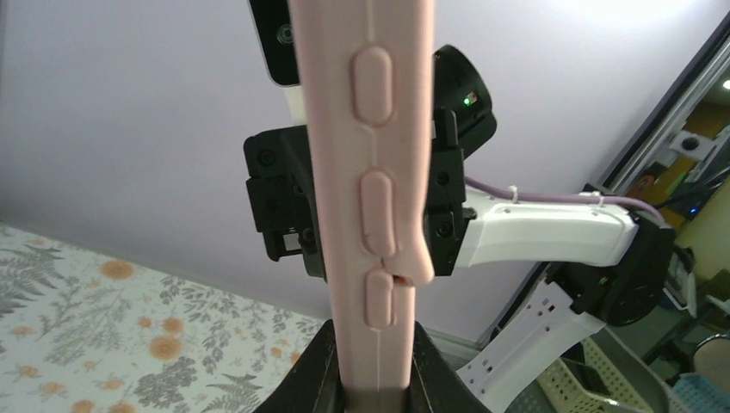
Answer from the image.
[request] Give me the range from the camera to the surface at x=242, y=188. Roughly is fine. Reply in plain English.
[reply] The distance from the camera to the surface at x=242, y=188 is 658 millimeters.
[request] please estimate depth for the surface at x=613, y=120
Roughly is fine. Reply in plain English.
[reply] In camera coordinates, the surface at x=613, y=120 has a depth of 662 millimeters.
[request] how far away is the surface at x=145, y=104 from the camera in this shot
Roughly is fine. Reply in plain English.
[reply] The estimated depth of the surface at x=145, y=104 from the camera is 583 millimeters.
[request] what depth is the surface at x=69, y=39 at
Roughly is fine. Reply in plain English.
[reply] From the lens, the surface at x=69, y=39 is about 535 millimeters away.
